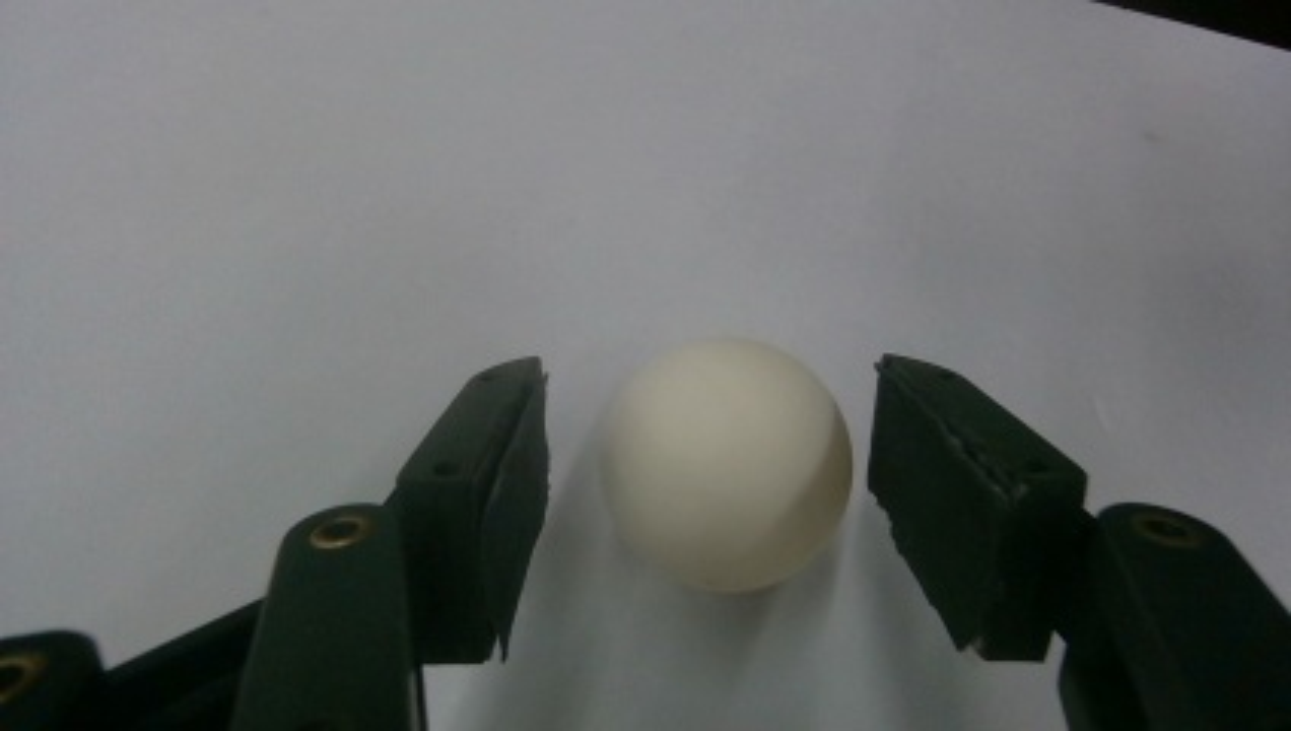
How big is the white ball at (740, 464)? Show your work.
Actual size: about 3.5 cm
Opposite edges: (601, 464), (851, 464)
Size in the image = 851 - 601 = 250 px
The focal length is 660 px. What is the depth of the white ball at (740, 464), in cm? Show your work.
Distance from the camera = focal length * actual size / size in the image = 660 * 3.5 / 250 = 9.2 cm
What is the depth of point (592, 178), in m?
0.181
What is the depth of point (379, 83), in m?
0.199
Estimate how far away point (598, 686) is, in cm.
10.8
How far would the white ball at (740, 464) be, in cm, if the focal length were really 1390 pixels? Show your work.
Distance from the camera = focal length * actual size / size in the image = 1390 * 3.5 / 250 = 19.5 cm
